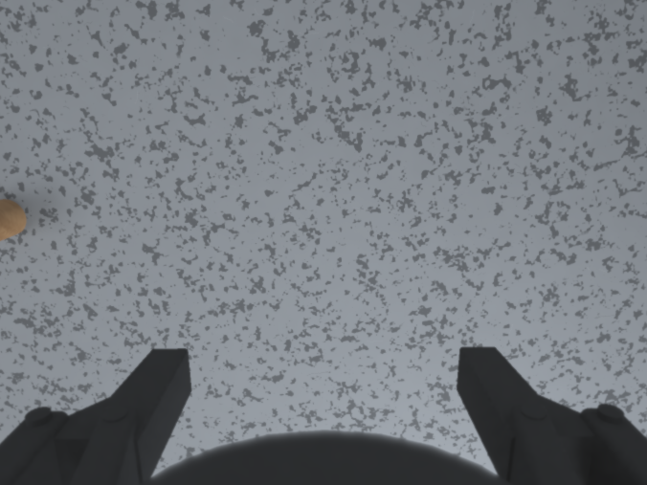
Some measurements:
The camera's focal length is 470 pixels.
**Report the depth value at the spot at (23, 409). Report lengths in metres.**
about 0.331 metres

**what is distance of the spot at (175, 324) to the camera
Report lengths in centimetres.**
about 31.3 centimetres

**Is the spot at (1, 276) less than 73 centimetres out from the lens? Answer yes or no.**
yes

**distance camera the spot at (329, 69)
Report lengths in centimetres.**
about 27.0 centimetres

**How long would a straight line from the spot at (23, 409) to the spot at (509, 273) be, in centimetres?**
about 34.6 centimetres

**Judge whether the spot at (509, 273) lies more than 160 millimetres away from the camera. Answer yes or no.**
yes

